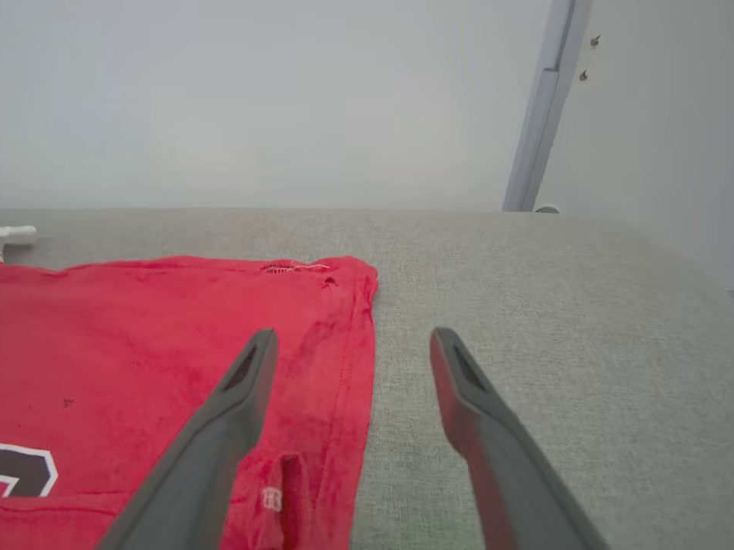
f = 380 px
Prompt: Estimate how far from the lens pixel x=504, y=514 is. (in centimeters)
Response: I'd estimate 6.2 cm.

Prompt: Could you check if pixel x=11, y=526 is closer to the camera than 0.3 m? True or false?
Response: true

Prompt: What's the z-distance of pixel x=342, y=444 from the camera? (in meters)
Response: Approximately 0.178 m.

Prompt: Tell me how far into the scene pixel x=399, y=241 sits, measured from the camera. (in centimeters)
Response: About 32.3 cm from the camera.

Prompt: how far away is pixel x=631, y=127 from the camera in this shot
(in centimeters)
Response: Approximately 49.9 cm.

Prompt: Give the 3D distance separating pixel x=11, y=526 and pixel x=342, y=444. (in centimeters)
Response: I get 14.2 cm.

